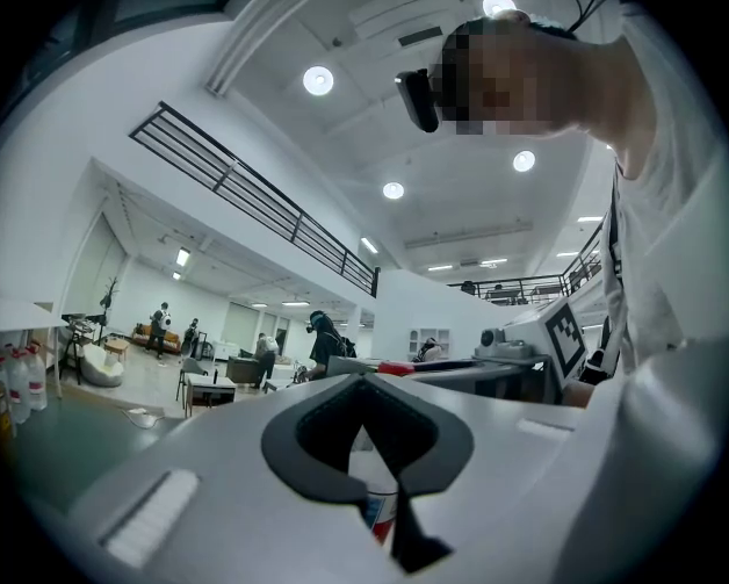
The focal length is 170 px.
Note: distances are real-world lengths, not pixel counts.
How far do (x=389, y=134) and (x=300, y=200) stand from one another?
8.865ft

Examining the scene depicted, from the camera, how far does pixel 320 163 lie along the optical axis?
3.62m

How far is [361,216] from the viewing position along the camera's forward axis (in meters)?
5.09

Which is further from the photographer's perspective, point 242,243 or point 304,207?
point 304,207

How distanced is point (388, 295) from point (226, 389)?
441.7 centimetres

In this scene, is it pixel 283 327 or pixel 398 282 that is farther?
pixel 283 327

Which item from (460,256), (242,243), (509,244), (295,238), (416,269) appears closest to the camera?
(242,243)

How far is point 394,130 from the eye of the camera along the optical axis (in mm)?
3210

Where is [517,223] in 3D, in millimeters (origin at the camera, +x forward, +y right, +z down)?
(4854, 5460, -2411)

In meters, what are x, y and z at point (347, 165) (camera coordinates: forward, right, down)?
(4.062, -0.440, -3.404)

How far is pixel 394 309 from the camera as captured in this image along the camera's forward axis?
16.215 ft

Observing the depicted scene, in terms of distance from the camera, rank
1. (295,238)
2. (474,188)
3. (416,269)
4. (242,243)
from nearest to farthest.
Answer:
(242,243) → (295,238) → (474,188) → (416,269)

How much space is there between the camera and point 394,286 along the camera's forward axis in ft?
17.17

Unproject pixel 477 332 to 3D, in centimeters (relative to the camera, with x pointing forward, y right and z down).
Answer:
(370.3, 268.3, 97.4)

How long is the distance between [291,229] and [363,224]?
9.012ft

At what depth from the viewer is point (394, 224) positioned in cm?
632.0

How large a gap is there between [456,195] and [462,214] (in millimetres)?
834

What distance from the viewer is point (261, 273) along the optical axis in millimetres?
3551

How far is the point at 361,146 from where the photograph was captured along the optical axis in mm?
3653

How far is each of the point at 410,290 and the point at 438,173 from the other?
344.6cm

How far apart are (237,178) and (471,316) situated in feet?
18.28

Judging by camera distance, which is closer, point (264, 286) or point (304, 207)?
point (304, 207)

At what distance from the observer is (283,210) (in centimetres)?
297.4
